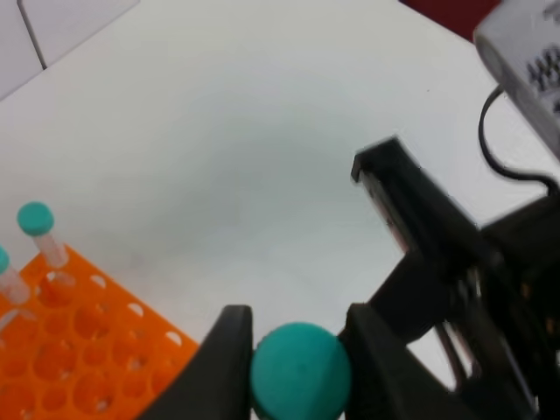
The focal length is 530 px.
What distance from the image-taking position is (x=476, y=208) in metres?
0.526

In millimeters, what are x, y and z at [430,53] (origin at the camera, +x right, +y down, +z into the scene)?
(178, -179, 628)

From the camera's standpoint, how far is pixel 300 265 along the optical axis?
1.566 feet

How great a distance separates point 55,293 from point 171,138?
20.0cm

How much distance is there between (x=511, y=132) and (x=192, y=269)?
0.370 metres

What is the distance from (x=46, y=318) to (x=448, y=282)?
0.992 feet

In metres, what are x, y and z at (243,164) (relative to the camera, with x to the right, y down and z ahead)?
(-0.035, -0.042, 0.527)

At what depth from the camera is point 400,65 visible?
0.614 metres

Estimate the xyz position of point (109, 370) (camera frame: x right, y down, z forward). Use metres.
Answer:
(-0.118, 0.115, 0.375)

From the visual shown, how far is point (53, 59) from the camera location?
55.9 centimetres

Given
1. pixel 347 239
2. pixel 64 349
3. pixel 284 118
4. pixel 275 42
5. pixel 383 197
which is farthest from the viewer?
pixel 275 42

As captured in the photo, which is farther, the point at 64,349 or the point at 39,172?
the point at 39,172

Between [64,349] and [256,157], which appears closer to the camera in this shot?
[64,349]

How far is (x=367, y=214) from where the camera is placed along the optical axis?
1.674ft

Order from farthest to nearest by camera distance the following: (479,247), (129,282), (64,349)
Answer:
(129,282)
(64,349)
(479,247)

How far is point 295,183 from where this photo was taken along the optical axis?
52.1 centimetres

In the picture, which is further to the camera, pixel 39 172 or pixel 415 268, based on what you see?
pixel 39 172

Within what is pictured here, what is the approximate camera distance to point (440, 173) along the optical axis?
1.784ft

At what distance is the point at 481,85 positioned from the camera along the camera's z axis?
0.610 meters

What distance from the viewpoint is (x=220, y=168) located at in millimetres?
521

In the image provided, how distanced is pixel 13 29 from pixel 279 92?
261 millimetres

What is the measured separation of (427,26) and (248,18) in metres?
0.216

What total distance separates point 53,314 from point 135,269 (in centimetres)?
8.7
